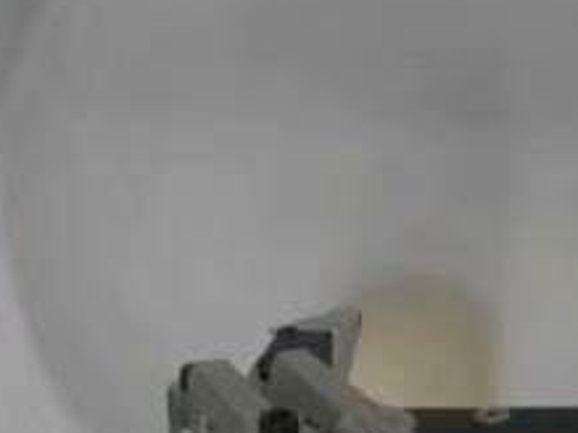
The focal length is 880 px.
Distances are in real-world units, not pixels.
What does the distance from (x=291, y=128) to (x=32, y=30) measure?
0.100 metres

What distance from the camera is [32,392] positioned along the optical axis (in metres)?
0.379

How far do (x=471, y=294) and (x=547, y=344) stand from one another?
42 mm

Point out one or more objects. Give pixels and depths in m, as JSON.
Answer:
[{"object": "bun", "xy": [415, 341], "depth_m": 0.374}, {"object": "plate", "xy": [175, 157], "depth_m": 0.360}]

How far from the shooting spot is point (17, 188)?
1.174 ft

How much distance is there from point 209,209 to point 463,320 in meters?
0.115

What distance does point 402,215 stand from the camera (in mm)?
367

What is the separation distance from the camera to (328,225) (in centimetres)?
36.7

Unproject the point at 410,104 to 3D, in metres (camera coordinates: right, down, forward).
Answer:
(0.050, -0.046, 0.359)

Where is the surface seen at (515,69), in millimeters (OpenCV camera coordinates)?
(95, -61, 356)

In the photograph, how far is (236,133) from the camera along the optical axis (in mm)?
359

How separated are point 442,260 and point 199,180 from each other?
10.4 centimetres

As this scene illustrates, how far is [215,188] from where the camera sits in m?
0.363

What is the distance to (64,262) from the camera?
1.197ft

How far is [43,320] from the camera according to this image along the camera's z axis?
369 millimetres
